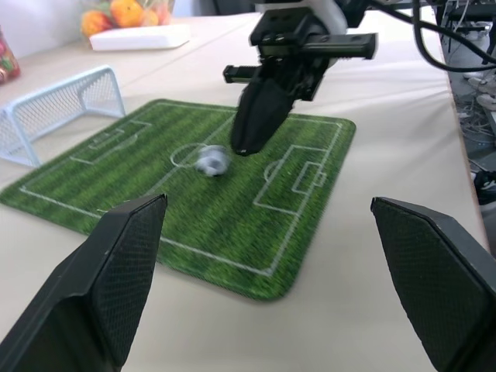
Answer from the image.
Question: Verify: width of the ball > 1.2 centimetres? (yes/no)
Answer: Yes.

